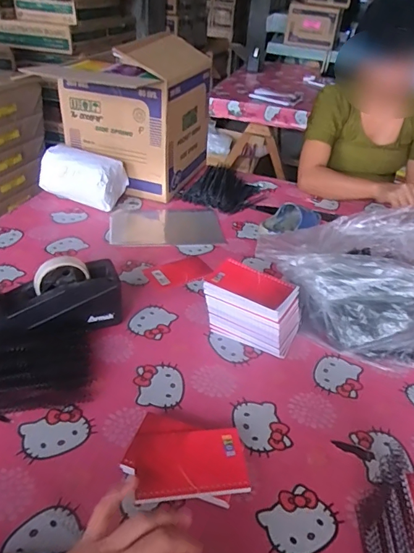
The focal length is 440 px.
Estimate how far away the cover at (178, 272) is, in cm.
88.6
